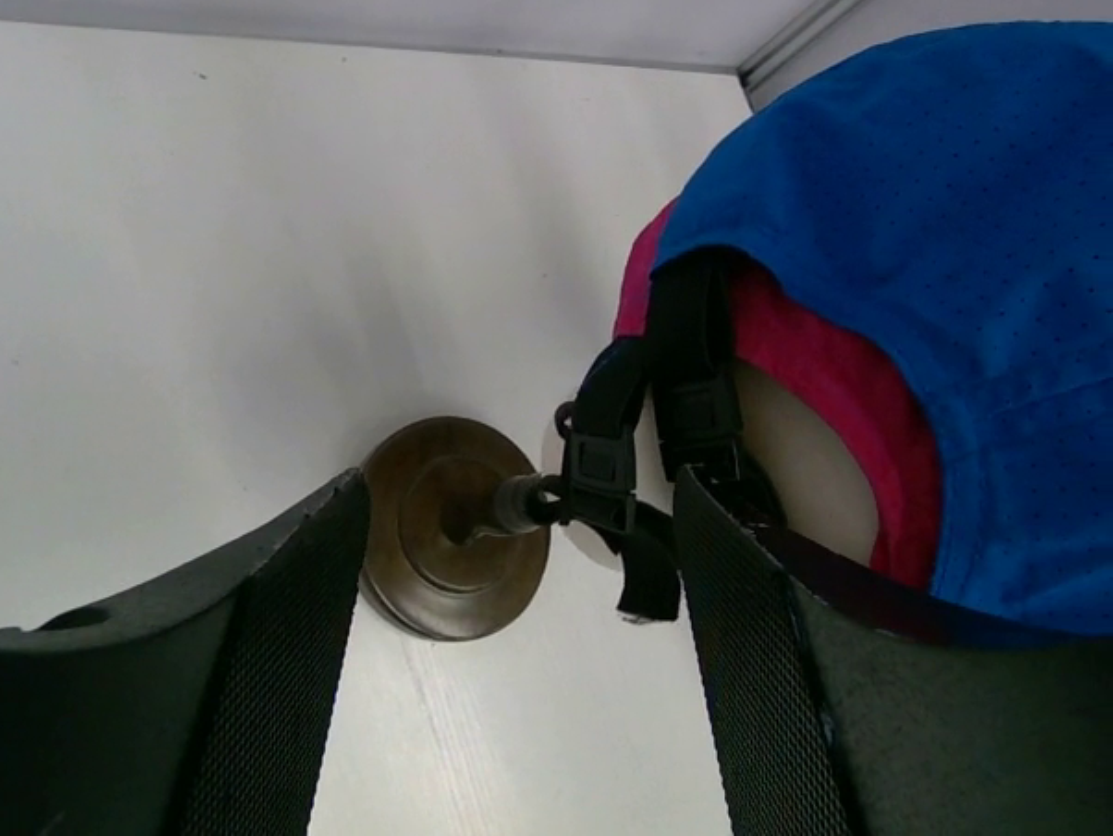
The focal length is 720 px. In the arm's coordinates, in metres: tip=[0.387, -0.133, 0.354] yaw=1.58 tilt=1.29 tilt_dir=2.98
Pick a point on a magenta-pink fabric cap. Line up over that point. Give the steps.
Magenta-pink fabric cap: at (819, 367)
Going straight down, the gripper lands at: (236, 604)
Offset right in the image ≈ 0.063 m
Offset up in the image ≈ 0.028 m
Image right, in the arm's axes = (cos(yaw), sin(yaw)) = (cos(1.58), sin(1.58)) = (-0.009, 1.000)
Image up, in the arm's axes = (-sin(yaw), cos(yaw)) = (-1.000, -0.009)
Move = offset right · image right + offset up · image up = 0.063 · (-0.009, 1.000) + 0.028 · (-1.000, -0.009) = (-0.029, 0.063) m
New position = tip + move = (0.387, -0.133) + (-0.029, 0.063) = (0.358, -0.070) m
Length of the move = √((-0.029)² + 0.063²) = 0.069 m
Lined up before moving (within 0.02 m)? 0.069 ≥ 0.02, so no
